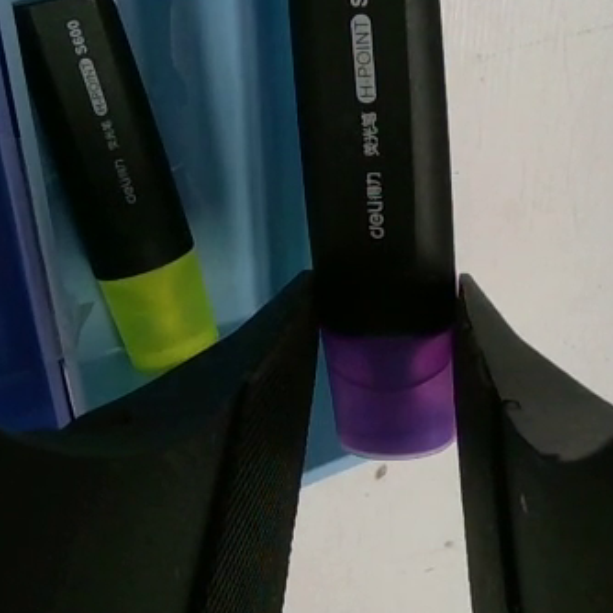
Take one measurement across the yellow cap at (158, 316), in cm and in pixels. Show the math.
True size ≈ 2.6 cm
Edges: (119, 330), (208, 299)
Apparent size = √((208 − 119)² + (330 − 299)²) = 94 px
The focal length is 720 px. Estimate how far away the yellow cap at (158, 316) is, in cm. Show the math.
Depth = focal length × true size ÷ apparent size = 720 × 2.6 ÷ 94 = 19.9 cm
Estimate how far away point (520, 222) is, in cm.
29.2
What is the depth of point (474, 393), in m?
0.09
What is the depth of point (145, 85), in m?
0.19
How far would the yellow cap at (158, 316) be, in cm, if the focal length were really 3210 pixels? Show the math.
Depth = focal length × true size ÷ apparent size = 3210 × 2.6 ÷ 94 = 88.8 cm
